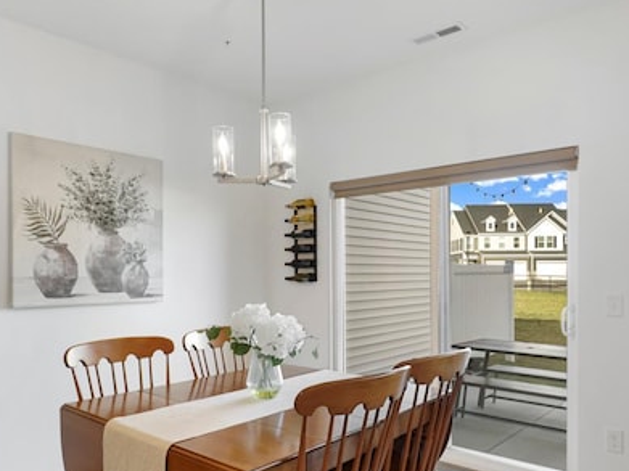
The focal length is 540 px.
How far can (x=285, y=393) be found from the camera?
2289 millimetres

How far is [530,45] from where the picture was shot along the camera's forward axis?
10.8 feet

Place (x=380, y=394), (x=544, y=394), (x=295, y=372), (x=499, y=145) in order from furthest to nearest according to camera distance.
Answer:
(x=544, y=394), (x=499, y=145), (x=295, y=372), (x=380, y=394)

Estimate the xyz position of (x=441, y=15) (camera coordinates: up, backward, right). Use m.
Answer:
(1.22, -3.13, 0.70)

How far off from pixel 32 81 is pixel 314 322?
2.52 meters

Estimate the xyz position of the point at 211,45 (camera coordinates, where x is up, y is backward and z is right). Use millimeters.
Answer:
(1196, -3509, -656)

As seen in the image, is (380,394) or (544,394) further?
(544,394)

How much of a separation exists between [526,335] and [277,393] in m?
2.59

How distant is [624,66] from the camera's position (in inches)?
116

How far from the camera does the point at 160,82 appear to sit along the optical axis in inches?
152

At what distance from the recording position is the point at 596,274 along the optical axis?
298 centimetres

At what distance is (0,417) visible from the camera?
9.58 ft

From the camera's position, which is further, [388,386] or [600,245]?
[600,245]

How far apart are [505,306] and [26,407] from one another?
3393 mm

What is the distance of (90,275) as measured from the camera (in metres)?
3.31

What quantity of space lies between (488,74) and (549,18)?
43 cm

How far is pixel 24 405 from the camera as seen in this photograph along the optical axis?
9.94 feet

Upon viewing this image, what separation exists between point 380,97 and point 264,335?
240 centimetres

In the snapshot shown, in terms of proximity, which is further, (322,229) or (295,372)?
(322,229)

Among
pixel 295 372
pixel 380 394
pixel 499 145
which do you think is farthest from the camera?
pixel 499 145

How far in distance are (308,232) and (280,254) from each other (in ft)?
1.23

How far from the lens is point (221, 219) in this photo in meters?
4.24

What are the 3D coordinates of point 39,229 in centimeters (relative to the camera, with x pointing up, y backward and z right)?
(3, -311, -160)
